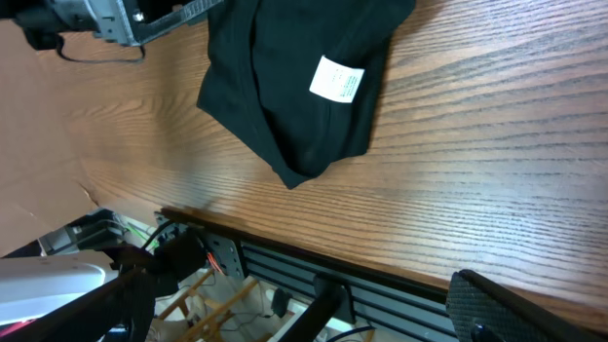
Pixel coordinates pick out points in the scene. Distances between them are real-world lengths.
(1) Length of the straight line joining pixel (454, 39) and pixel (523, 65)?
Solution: 4.5 centimetres
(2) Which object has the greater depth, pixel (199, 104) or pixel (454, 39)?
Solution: Pixel (199, 104)
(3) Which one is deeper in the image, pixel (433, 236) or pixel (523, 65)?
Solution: Pixel (433, 236)
